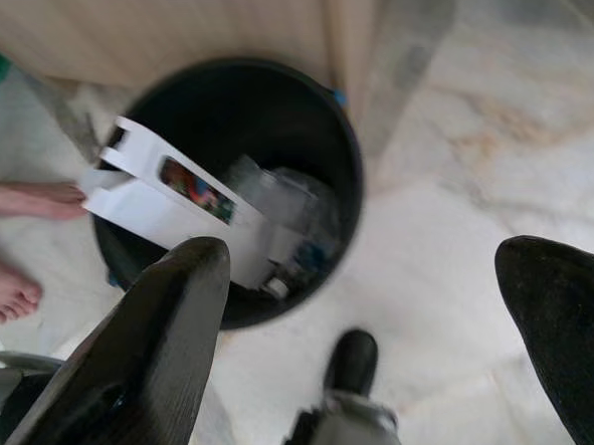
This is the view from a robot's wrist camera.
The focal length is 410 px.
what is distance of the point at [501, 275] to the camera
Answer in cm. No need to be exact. 10 centimetres.
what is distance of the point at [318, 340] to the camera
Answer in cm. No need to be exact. 63 centimetres.
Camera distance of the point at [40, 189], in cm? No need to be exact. 77 centimetres.
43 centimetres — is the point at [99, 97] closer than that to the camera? No.
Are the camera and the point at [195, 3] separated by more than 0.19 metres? Yes.
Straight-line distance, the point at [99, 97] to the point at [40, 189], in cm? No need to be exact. 21 centimetres.
